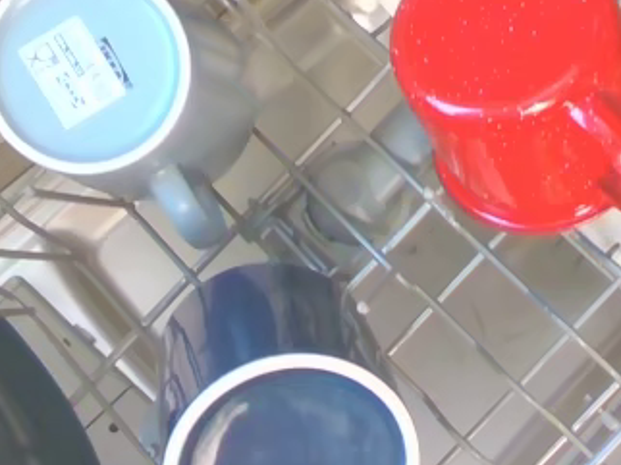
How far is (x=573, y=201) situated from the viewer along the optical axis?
0.42m

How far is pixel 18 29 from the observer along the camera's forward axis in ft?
1.38

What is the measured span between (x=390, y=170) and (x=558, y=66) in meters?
0.13

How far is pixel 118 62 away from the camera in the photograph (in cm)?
42.2

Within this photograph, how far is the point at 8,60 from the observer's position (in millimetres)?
422

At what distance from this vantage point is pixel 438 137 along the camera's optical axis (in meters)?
0.40

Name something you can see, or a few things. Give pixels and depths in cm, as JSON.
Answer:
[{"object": "grey-blue cup", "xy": [93, 76], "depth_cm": 42.3}, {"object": "red mug", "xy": [517, 76], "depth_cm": 37.4}, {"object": "dark navy mug", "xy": [282, 452], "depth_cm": 38.9}]

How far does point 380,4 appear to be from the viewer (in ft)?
2.68

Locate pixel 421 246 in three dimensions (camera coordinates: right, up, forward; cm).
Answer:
(7.2, -0.9, 74.6)

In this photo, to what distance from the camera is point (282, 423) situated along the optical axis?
38.6cm

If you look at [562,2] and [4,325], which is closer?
[562,2]

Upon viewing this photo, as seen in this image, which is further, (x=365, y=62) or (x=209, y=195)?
(x=365, y=62)

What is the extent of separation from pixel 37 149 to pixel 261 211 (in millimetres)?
107

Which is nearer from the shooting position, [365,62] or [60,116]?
[60,116]

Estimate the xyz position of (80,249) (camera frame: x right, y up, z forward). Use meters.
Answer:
(-0.148, -0.011, 0.770)

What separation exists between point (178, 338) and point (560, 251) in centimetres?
38.3

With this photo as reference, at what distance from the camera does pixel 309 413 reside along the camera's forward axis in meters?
0.39

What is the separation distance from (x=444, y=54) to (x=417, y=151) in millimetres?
102
